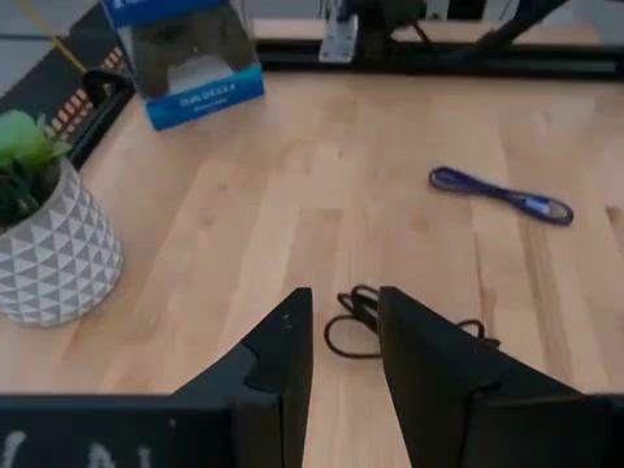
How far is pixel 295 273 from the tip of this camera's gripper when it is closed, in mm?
321

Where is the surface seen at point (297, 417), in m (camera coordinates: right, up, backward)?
(-0.003, -0.033, -0.075)

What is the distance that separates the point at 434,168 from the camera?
1.691 feet

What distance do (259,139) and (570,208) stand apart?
38.0 centimetres

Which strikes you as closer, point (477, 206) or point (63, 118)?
point (477, 206)

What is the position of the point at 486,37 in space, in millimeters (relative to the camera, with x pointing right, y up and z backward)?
(254, 287, -615)

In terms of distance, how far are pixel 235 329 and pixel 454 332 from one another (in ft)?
1.105

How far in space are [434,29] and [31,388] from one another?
76.4 centimetres

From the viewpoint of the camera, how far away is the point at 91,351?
0.385 m

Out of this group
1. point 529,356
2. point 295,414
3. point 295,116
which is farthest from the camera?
point 295,116

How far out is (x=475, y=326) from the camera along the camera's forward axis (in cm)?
37.9

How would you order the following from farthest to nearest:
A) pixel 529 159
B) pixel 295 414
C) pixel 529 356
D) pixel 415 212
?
pixel 529 159, pixel 415 212, pixel 529 356, pixel 295 414

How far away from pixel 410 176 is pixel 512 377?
0.464 meters

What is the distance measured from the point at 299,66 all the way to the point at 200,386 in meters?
0.667

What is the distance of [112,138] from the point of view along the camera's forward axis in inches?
23.07

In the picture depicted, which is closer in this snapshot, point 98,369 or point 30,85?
point 98,369

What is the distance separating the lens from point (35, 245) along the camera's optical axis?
1.078 ft

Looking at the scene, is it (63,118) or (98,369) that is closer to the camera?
(98,369)

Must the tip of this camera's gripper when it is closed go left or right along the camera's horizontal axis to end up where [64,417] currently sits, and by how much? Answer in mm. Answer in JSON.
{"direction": "left", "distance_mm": 29}

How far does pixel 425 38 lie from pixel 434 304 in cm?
44.8

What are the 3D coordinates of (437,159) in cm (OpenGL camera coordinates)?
(15.5, 9.3, -52.6)

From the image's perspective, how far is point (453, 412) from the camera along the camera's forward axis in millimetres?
63

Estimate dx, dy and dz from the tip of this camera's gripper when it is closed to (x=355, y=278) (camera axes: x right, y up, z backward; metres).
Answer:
(0.035, -0.025, -0.311)

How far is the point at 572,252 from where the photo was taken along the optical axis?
0.427 m

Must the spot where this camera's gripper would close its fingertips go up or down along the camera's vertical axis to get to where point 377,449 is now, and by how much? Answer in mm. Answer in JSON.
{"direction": "down", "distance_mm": 146}

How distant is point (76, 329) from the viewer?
0.399 metres

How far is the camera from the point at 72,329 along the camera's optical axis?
1.310 ft
